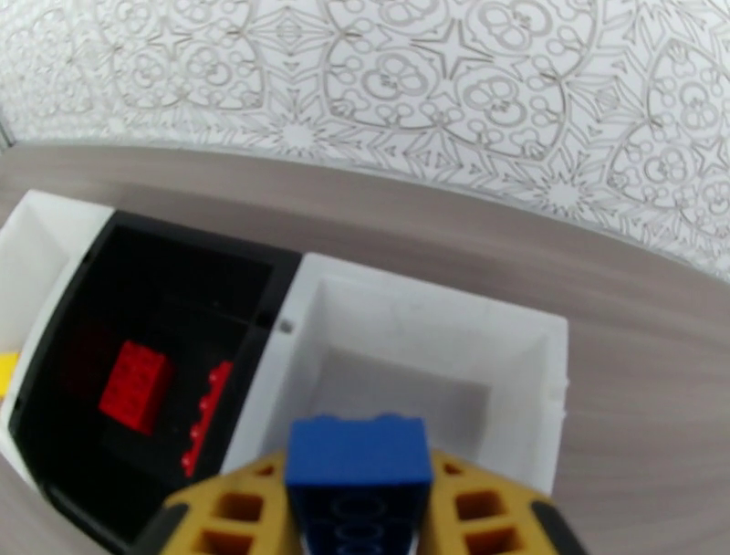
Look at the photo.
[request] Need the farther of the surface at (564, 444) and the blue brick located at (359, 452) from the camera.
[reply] Between the blue brick located at (359, 452) and the surface at (564, 444), the one that lies farther from the camera is the surface at (564, 444).
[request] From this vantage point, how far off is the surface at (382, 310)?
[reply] The camera is separated from the surface at (382, 310) by 16.8 cm.
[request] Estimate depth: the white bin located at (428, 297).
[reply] Along the camera's viewing axis, the white bin located at (428, 297) is 15.6 cm out.
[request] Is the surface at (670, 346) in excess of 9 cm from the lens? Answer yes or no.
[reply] Yes
